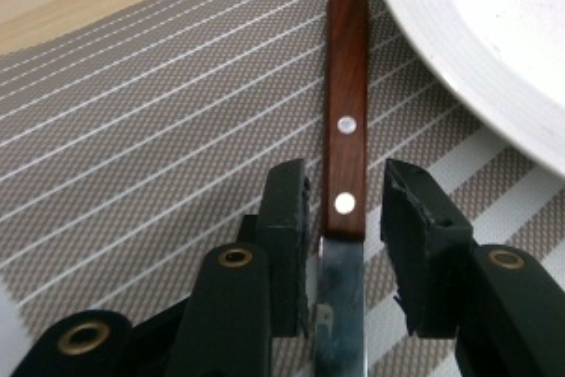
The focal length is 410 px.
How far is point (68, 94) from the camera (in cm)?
14.3
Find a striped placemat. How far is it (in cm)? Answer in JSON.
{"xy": [124, 125], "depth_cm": 13.7}
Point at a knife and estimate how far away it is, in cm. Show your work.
Position in the image: (340, 355)
Opposite edges: (324, 193), (365, 193)
Span in the image = 365 - 324 = 41 px
Physical span: about 1.1 cm
Depth = focal length * physical span / span in the image = 410 * 1.1 / 41 = 11.0 cm
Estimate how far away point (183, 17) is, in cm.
16.5
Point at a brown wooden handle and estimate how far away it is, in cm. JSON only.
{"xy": [345, 51], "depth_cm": 14.2}
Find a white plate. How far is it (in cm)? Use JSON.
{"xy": [554, 28], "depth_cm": 16.4}
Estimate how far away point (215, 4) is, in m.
0.168
